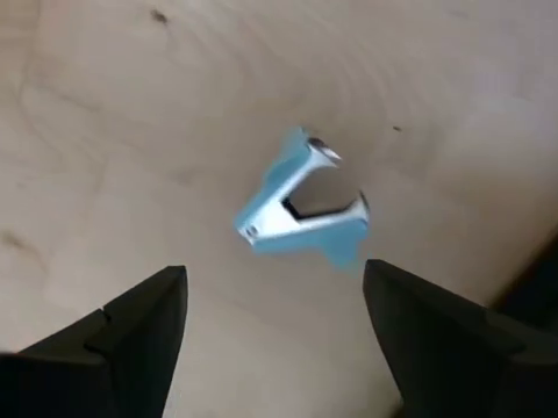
How far are the gripper fingertips from the light blue stapler remover at (279,231)?
A. 18 centimetres
B. 5 centimetres
C. 3 centimetres
D. 9 centimetres
B
